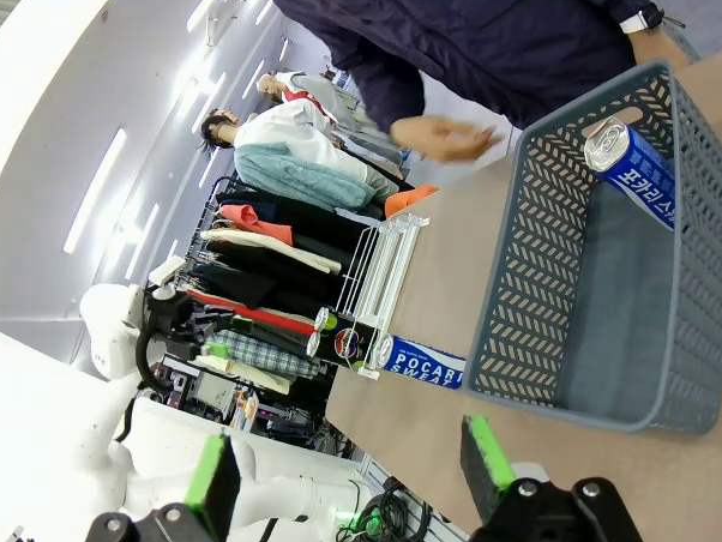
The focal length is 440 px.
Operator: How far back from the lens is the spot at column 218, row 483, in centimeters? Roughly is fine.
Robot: I'd say 11 centimeters.
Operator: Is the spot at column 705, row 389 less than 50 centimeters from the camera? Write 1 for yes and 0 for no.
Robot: 1
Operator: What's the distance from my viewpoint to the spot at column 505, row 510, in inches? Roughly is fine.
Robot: Close to 3 inches.
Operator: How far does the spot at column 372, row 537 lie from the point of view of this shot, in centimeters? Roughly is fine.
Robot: It's 84 centimeters away.
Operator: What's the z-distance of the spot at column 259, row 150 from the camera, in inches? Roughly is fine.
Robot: 65 inches.
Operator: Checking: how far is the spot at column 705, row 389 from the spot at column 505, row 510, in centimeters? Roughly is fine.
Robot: ~30 centimeters
